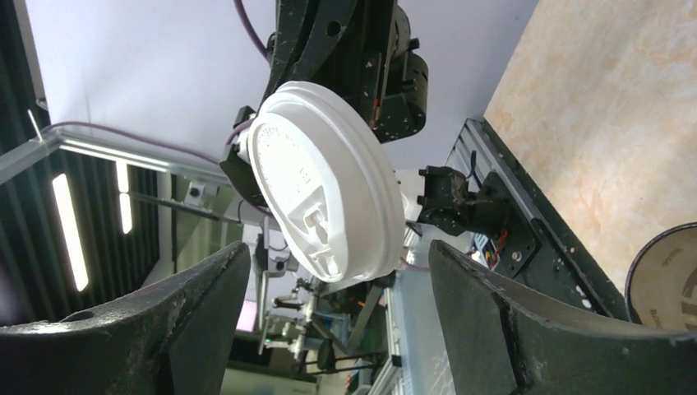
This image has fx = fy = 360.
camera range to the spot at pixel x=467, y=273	0.11 m
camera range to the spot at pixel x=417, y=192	0.51 m
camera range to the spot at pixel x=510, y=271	0.50 m
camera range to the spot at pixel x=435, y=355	0.67 m
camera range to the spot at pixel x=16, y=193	2.41 m
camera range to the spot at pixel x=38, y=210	2.56 m
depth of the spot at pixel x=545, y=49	0.56 m
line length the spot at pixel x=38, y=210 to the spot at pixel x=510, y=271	3.24 m
